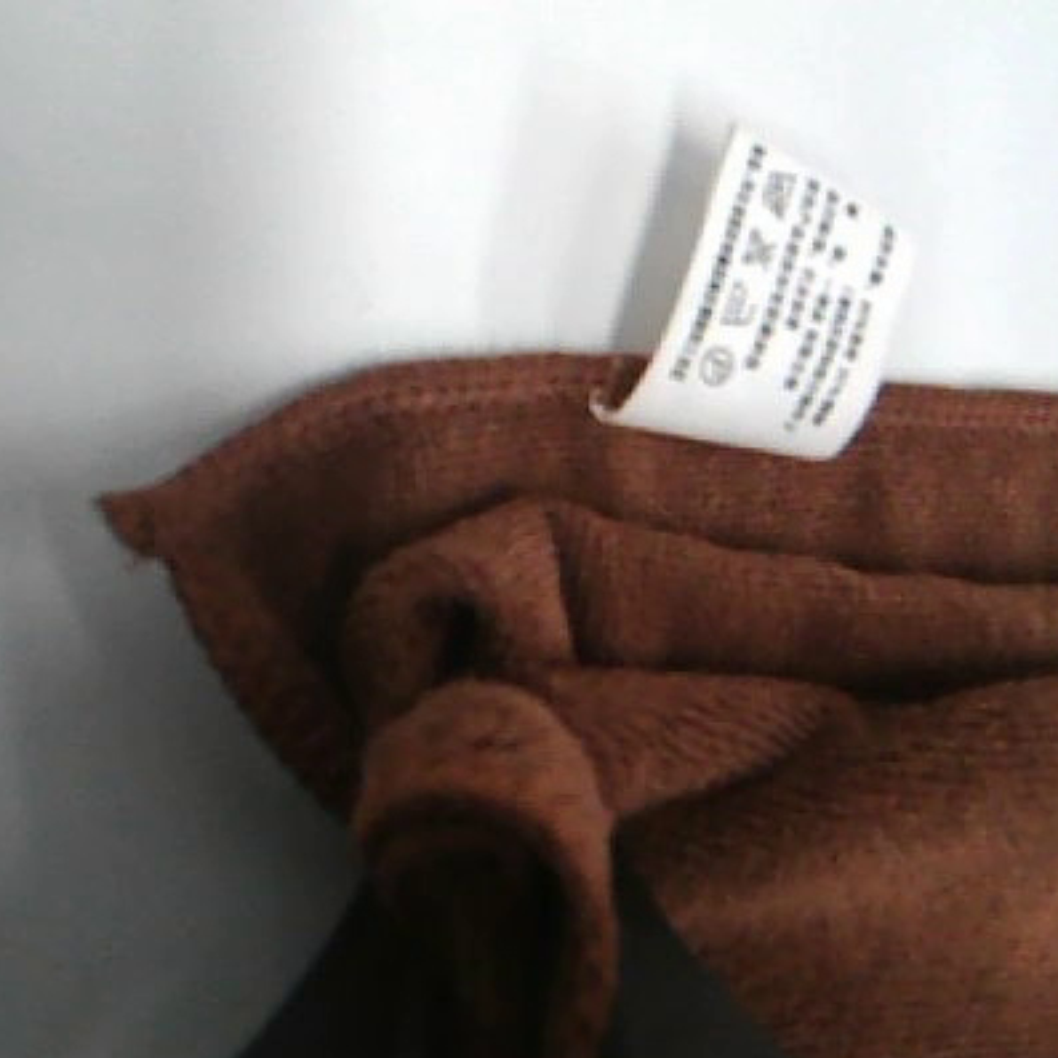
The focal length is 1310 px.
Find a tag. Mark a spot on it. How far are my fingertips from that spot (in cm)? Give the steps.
Where the fingertips would meet: pixel (490, 926), depth ≈ 12.1 cm
Tag: pixel (755, 283), depth ≈ 12.1 cm
Ahead = object depth - fingertip depth = 12.1 - 12.1 = 0.0 cm
Right of the fingertips ≈ 2.4 cm
Down from the fingertips ≈ -5.9 cm
Distance = sqrt(ahead^2 + right^2 + down^2) = sqrt(0.0^2 + 2.4^2 + (-5.9)^2) = 6.4 cm
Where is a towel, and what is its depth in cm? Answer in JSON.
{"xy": [923, 803], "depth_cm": 13.6}
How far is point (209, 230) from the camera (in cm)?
11.3
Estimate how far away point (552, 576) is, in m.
0.121
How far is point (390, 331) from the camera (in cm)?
12.2
